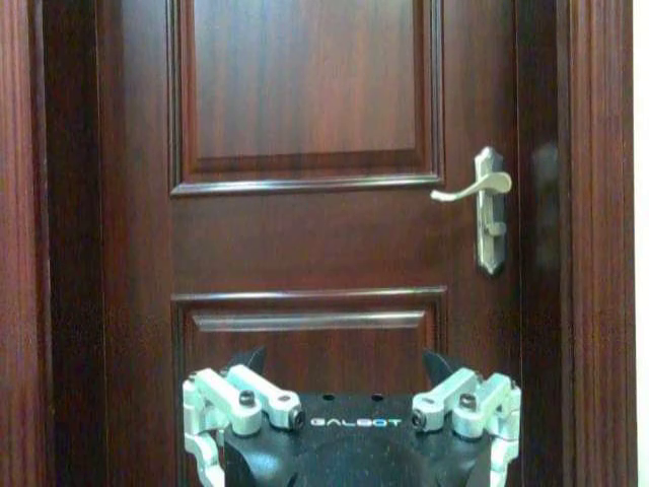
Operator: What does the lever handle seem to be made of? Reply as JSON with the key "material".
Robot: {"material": "metal"}
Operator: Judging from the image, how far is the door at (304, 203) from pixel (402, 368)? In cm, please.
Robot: Roughly 24.9 cm
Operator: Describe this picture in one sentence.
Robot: A robot gripper marked "GALBOT" is in front of a closed dark reddish-brown paneled door with a silvery lever handle on the right.
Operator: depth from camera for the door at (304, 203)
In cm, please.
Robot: Roughly 52.3 cm
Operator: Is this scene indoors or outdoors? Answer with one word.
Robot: Indoors
